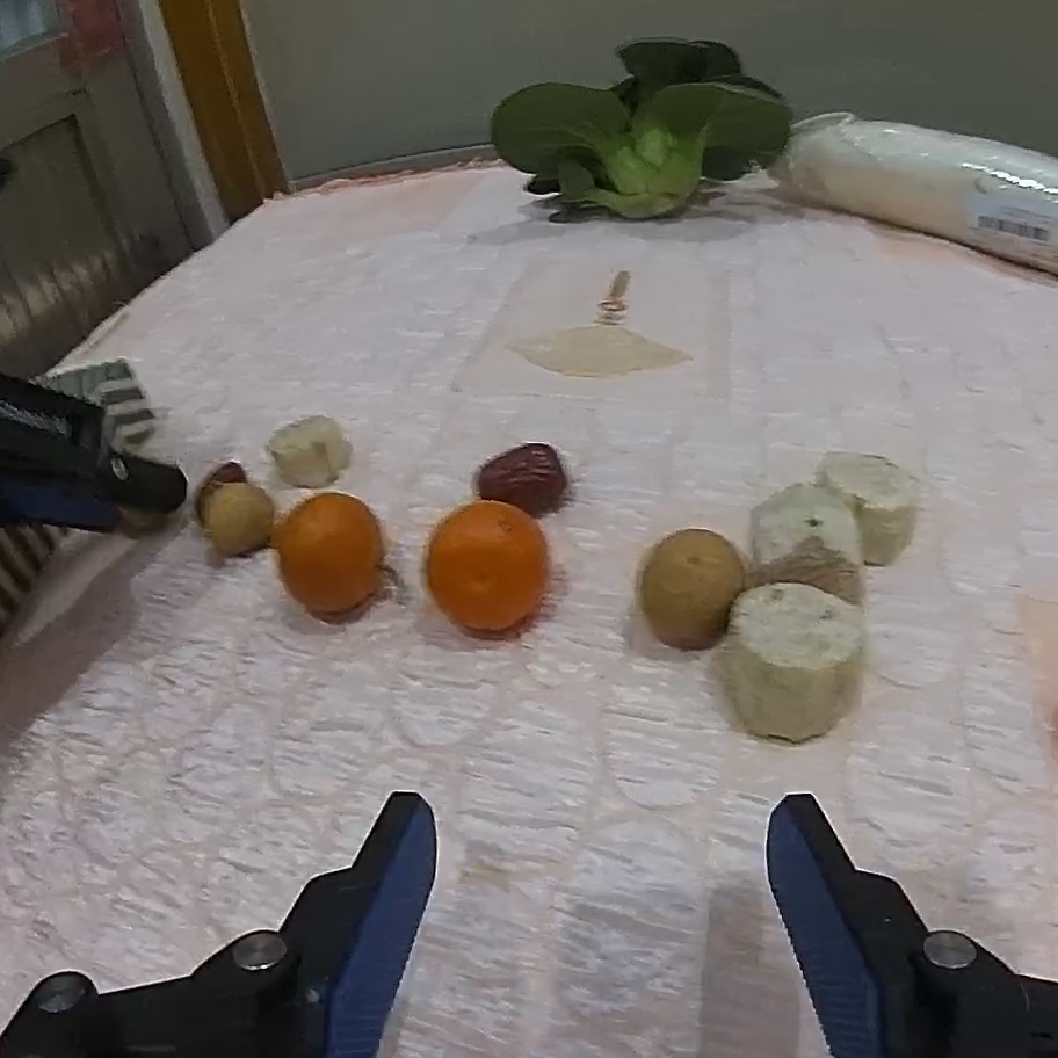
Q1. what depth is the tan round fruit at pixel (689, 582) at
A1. About 16.5 cm

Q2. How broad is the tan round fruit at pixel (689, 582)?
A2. About 2.3 cm

